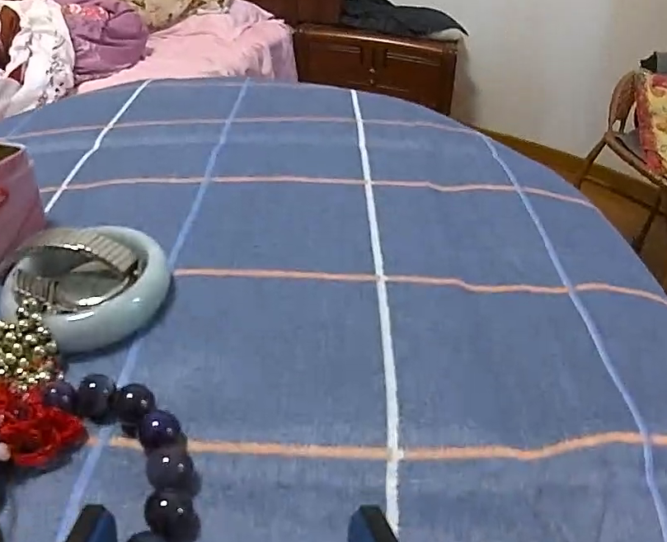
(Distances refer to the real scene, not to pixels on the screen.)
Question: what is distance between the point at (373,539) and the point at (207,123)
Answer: roughly 12.6 inches

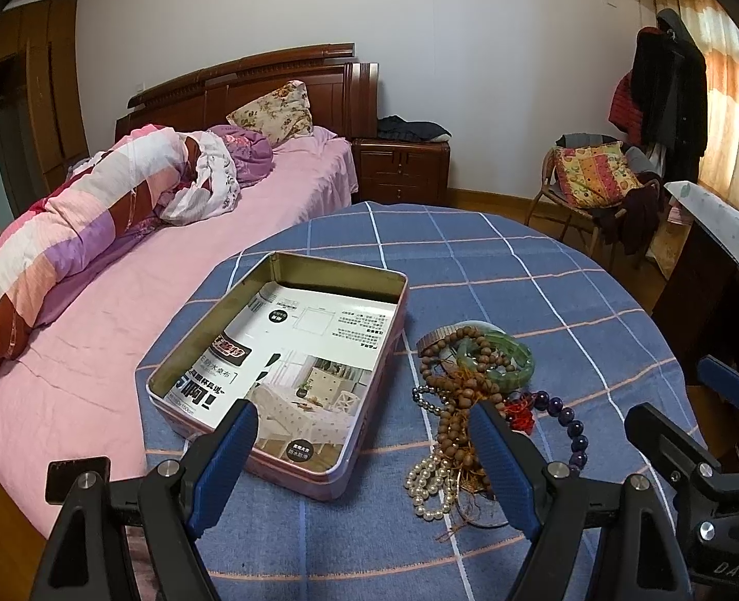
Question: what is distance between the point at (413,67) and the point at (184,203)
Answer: roughly 64.0 inches

